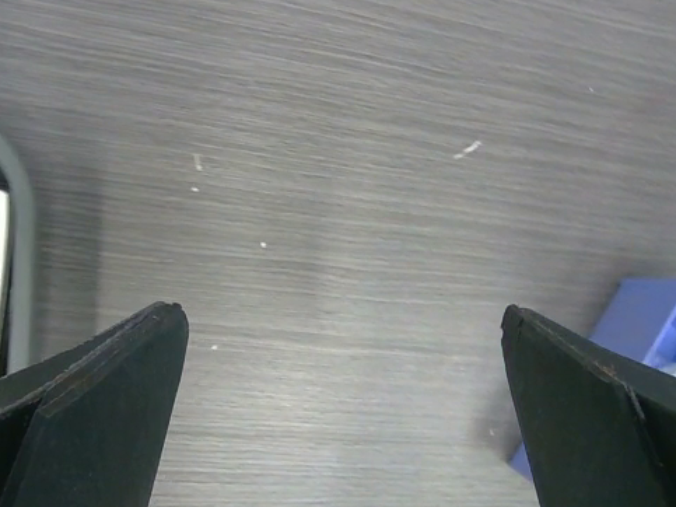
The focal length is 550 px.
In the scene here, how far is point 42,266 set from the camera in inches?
13.23

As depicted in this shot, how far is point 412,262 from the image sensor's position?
0.38 metres

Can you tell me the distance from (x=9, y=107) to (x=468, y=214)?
302 millimetres

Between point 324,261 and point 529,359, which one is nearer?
point 529,359

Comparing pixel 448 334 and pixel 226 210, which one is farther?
pixel 448 334

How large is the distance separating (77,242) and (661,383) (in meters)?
0.33

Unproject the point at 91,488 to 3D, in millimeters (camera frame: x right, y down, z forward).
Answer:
(-43, 41, 97)

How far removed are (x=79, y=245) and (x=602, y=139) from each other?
376 mm

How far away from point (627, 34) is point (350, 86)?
228 millimetres

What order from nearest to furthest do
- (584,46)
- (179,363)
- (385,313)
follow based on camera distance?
(179,363) < (385,313) < (584,46)

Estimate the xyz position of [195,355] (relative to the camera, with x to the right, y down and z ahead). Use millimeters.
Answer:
(-91, 65, 352)

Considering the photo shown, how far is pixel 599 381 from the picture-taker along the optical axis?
9.3cm

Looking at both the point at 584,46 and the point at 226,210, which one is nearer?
the point at 226,210

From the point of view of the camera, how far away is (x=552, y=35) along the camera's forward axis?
404 mm

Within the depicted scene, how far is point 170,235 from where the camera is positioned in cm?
35.1

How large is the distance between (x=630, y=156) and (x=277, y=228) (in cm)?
27.6

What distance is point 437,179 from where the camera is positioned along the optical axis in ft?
1.26

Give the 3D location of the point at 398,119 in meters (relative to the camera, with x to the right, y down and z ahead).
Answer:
(0.042, -0.093, 0.380)

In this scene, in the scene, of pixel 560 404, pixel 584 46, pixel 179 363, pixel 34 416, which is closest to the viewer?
pixel 34 416

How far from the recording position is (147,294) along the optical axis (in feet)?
1.14

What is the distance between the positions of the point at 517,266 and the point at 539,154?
8.5cm

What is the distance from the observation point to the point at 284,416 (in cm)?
36.2

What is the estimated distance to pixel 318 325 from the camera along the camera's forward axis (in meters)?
0.37
